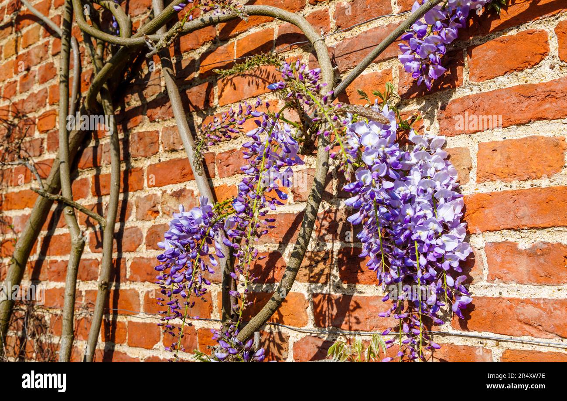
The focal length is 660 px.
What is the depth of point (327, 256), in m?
1.113
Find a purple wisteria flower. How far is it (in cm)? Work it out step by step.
Position in the image: (409, 224)
Opposite edges: (384, 106), (434, 346)
Apparent span = √((434 − 384)² + (346 − 106)²) = 245 px
Physical span ≈ 36.8 cm
Depth = focal length × physical span ÷ apparent span = 660 × 36.8 ÷ 245 = 99.1 cm
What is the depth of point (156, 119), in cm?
137.7
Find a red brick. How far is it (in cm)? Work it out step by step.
Position in the image: (507, 55)
Opposite edges: (469, 68), (546, 41)
Apparent span = √((546 − 469)² + (68 − 41)²) = 82 px
Physical span ≈ 12.4 cm
Depth = focal length × physical span ÷ apparent span = 660 × 12.4 ÷ 82 = 99.8 cm
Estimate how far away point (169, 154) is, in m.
1.337
